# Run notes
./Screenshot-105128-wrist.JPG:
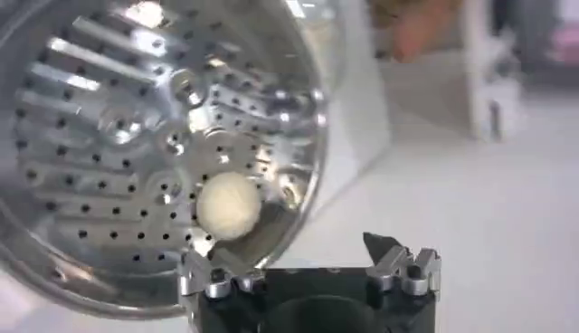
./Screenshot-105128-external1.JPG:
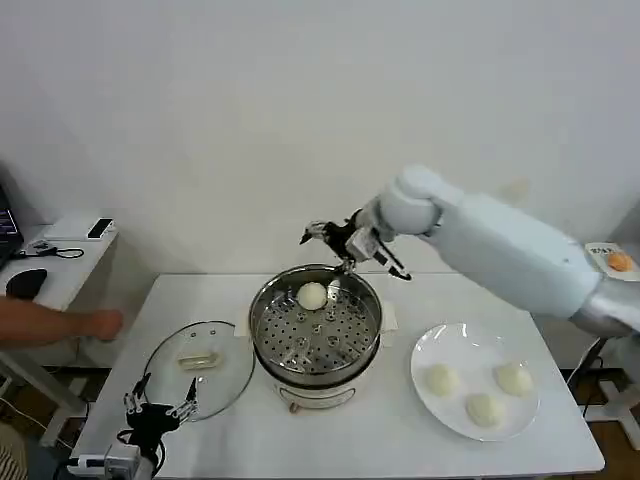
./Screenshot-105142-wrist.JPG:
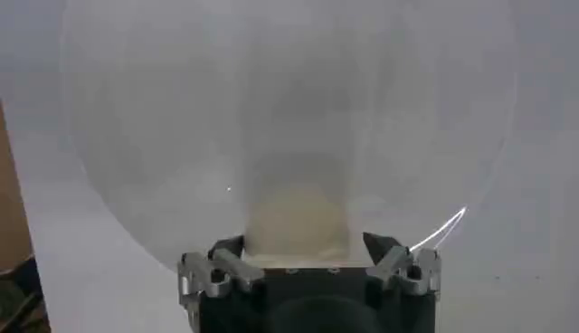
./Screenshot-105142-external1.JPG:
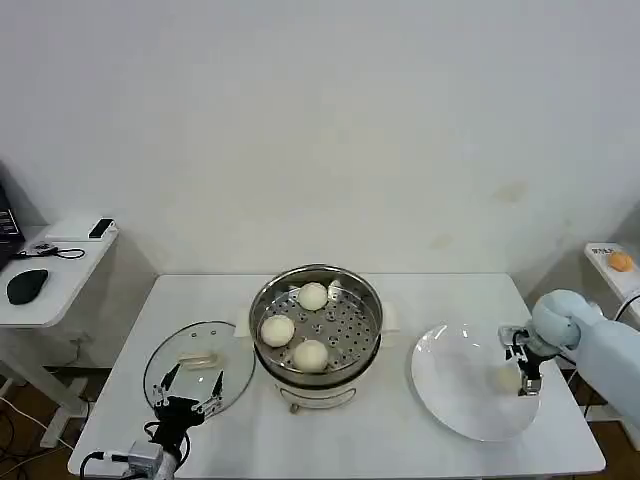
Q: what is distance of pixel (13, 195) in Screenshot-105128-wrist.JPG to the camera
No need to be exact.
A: 0.23m.
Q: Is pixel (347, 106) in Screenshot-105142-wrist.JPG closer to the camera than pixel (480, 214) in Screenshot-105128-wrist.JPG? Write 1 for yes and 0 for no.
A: 1
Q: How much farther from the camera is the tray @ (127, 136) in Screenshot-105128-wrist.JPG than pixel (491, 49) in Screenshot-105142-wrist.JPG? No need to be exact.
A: 0.06m.
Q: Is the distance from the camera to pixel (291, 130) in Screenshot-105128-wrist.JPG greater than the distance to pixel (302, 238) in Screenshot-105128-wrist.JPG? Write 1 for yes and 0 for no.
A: 0
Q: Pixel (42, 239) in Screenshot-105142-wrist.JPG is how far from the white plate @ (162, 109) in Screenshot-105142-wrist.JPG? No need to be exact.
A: 0.14m.
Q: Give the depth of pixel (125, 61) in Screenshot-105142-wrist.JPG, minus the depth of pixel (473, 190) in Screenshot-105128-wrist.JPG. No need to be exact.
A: -0.36m.
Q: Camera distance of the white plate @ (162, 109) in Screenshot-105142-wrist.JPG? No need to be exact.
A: 0.21m.
